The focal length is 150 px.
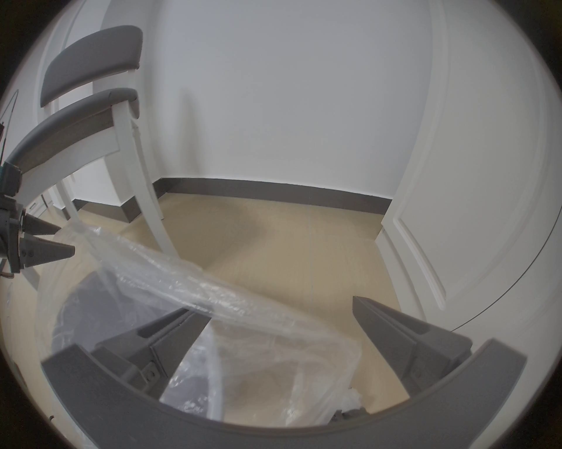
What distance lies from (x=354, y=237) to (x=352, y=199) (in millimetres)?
206

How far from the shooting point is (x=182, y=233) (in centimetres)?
50.4

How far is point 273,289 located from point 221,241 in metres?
0.24

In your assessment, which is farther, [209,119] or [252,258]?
[209,119]

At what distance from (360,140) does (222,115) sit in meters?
0.55

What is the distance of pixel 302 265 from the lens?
1.434 feet

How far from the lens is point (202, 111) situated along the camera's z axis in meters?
0.48

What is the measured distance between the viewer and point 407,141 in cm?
45.5

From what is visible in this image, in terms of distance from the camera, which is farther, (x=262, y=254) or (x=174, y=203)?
(x=174, y=203)

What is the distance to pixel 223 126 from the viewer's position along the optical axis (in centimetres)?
52.2

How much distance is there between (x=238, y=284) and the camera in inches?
14.78

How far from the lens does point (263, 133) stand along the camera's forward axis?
53.3cm

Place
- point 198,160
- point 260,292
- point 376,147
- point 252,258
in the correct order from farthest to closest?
point 198,160 > point 376,147 > point 252,258 > point 260,292

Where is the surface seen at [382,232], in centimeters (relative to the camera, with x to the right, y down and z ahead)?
(36.5, 2.7, 48.6)

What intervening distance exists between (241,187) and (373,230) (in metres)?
0.62

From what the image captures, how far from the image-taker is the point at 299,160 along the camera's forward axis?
0.58 metres

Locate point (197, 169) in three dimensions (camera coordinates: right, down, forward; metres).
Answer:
(-0.402, -0.270, 0.648)

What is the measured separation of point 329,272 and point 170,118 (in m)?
0.89

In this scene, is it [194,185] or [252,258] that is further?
[194,185]

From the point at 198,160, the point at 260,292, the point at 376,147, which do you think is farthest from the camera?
the point at 198,160

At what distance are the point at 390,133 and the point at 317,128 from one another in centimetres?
29.7

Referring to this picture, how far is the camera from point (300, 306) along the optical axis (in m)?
0.34

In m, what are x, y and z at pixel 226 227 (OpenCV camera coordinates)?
(-0.203, 0.010, 0.544)
